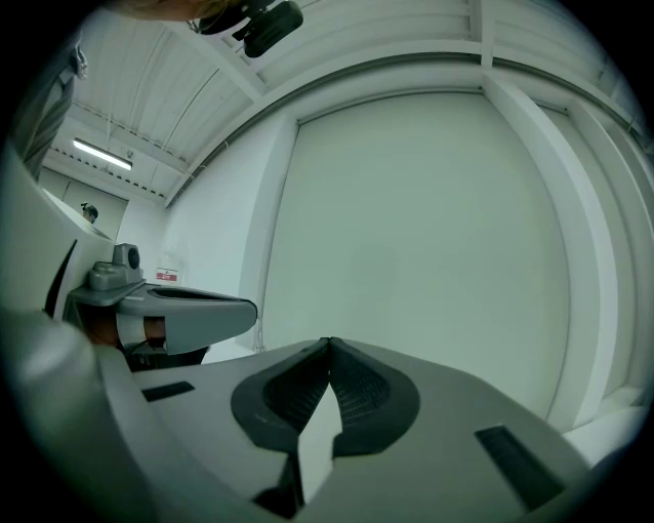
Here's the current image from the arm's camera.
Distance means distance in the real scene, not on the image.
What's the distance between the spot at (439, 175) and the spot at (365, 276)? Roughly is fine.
Approximately 572 mm.
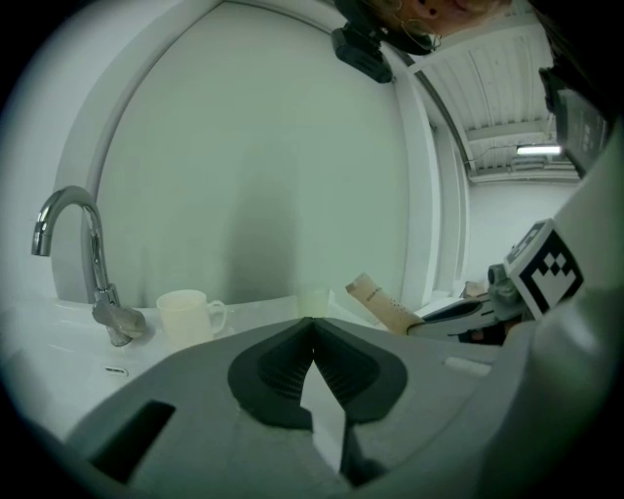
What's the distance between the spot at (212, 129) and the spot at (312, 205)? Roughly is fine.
Approximately 414 mm.
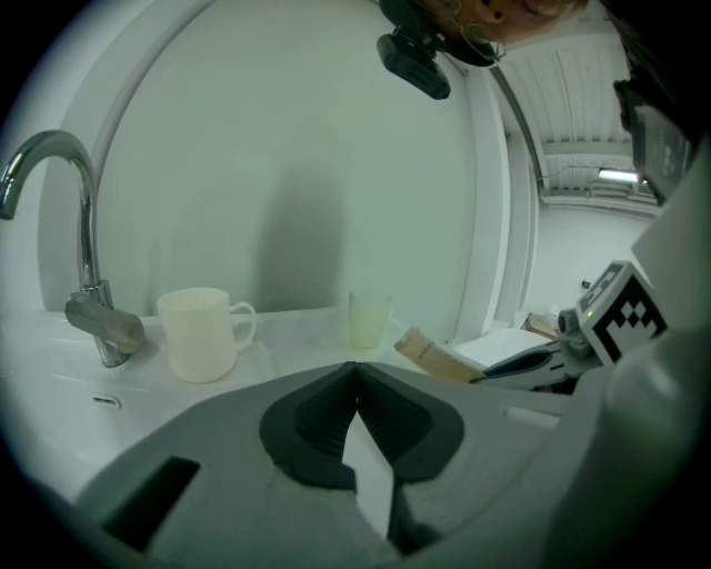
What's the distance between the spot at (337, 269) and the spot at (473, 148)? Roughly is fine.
Approximately 1177 mm.
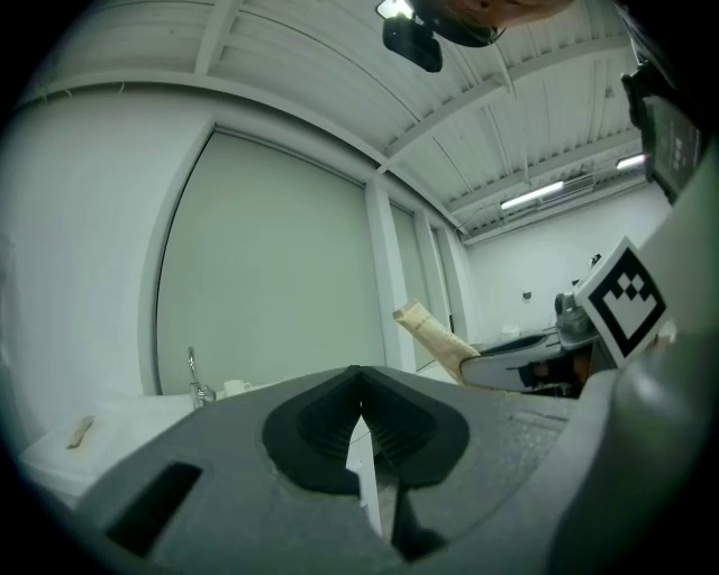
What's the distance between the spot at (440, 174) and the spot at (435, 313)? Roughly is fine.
Approximately 1954 mm.
